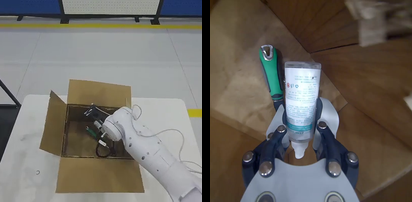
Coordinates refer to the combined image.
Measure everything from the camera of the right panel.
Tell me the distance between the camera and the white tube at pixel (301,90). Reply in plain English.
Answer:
Close to 0.098 m.
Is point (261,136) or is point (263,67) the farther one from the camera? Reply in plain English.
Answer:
Farther: point (261,136)
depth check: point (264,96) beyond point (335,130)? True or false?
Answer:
true
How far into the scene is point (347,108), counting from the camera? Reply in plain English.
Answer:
It's 0.221 m away.
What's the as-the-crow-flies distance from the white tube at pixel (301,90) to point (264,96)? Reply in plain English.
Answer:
Around 0.137 m, point to point.
